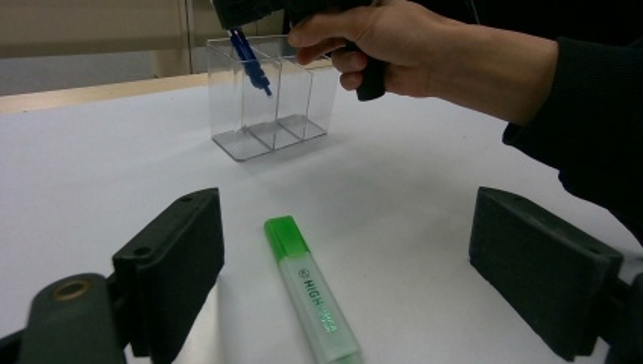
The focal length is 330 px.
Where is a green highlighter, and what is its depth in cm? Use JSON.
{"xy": [311, 296], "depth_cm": 20.5}
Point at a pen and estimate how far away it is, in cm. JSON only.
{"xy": [250, 61], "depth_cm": 27.4}
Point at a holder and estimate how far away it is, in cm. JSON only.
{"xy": [296, 91], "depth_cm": 32.8}
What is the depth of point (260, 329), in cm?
19.7
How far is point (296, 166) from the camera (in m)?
0.342
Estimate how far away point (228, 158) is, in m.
0.334
